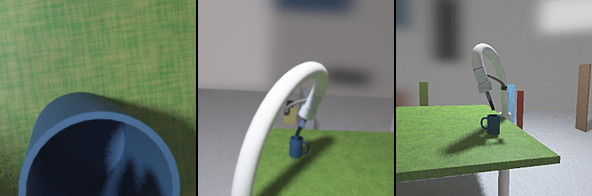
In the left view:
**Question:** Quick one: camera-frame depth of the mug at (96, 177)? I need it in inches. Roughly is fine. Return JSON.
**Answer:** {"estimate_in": 9}

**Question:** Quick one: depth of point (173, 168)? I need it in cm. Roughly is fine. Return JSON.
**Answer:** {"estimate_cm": 14}

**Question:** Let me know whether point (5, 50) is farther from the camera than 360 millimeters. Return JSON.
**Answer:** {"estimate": false}

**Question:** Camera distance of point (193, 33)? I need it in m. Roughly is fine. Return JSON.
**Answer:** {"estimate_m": 0.23}

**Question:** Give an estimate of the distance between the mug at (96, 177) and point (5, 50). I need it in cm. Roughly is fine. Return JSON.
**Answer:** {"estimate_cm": 11}

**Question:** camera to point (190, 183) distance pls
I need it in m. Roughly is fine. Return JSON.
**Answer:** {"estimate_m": 0.24}

